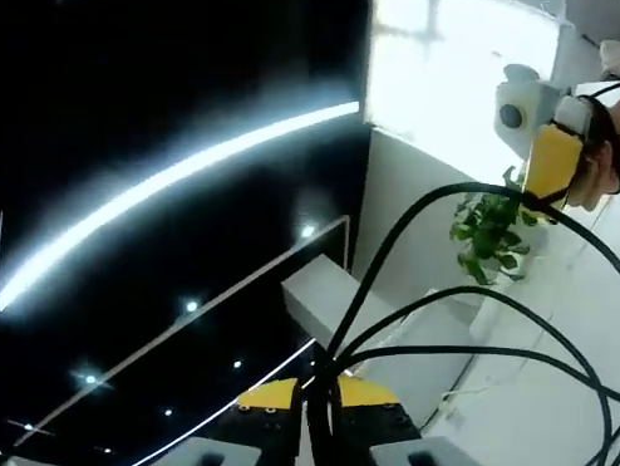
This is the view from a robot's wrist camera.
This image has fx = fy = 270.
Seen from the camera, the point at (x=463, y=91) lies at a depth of 1873 mm.
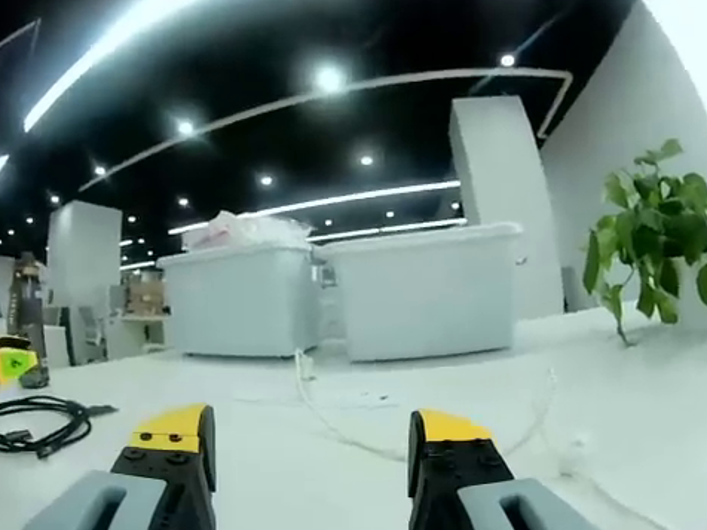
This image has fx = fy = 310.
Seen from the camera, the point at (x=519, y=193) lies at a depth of 2525 mm.
